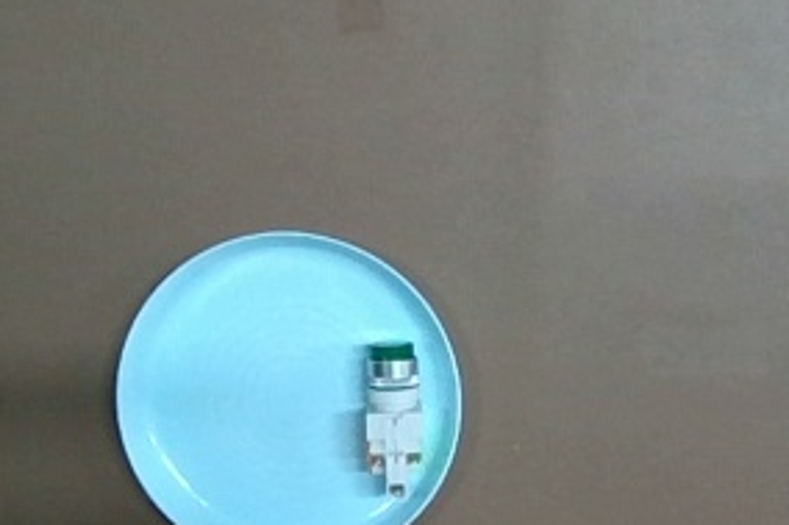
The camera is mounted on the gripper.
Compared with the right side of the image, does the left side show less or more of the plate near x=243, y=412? more
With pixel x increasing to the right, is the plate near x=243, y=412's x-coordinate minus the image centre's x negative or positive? negative
